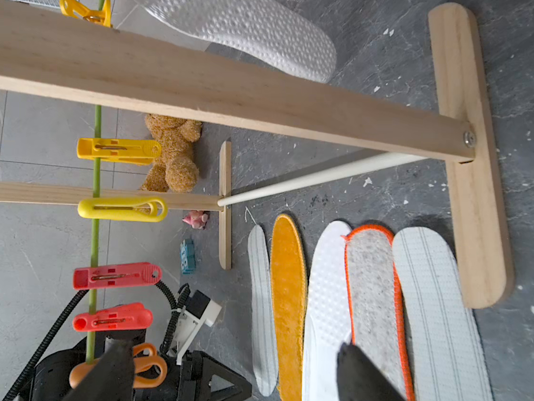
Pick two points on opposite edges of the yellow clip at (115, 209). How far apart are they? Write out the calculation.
True span ~ 5.9 cm
Edge pixels: (78, 209), (167, 209)
Span in the image = 167 - 78 = 89 px
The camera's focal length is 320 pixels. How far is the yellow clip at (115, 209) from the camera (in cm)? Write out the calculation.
Distance from the camera = focal length * true span / span in the image = 320 * 5.9 / 89 = 21.2 cm
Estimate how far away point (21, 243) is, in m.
0.739
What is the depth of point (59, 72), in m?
0.116
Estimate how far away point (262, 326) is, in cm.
47.7
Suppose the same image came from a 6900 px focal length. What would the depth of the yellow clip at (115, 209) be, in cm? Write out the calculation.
Distance from the camera = focal length * true span / span in the image = 6900 * 5.9 / 89 = 457.4 cm
